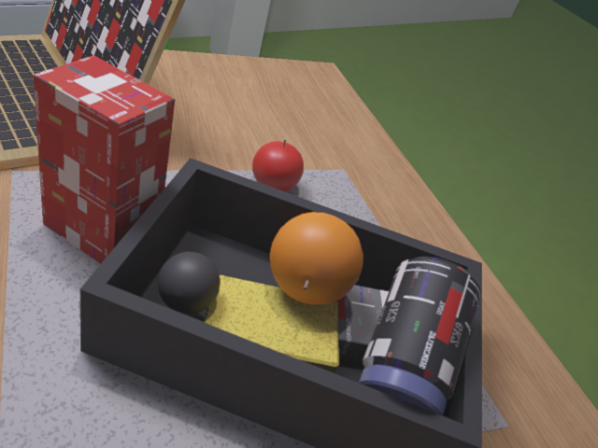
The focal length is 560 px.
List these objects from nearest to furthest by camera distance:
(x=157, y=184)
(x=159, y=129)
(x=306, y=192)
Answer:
(x=159, y=129), (x=157, y=184), (x=306, y=192)

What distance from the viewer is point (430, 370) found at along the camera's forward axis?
39.2cm

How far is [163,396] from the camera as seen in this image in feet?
1.420

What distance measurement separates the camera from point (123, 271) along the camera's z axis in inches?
17.19

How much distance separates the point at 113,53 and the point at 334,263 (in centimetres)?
40.5

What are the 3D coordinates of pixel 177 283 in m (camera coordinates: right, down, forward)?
(-0.095, 0.047, 0.434)

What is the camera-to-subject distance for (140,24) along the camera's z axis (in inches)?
24.51

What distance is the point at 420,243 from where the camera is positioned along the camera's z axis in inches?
21.21

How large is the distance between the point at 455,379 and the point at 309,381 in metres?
0.106

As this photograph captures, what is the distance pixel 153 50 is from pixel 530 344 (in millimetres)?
502

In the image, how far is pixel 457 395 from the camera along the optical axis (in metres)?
0.427

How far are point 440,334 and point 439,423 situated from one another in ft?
0.197

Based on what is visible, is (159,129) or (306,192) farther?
(306,192)

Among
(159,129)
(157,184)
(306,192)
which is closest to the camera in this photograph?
(159,129)

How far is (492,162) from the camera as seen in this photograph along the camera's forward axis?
280.9 cm

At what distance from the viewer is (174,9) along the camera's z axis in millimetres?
580

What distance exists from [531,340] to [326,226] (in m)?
0.276

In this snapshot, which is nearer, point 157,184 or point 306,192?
point 157,184

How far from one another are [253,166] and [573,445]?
418 mm

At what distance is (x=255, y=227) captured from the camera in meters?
0.567

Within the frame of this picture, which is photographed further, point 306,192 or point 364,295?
point 306,192

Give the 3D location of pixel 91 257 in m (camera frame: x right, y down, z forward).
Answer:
(-0.197, 0.032, 0.520)

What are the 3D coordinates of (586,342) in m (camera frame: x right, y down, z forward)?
(0.978, 0.403, 1.969)
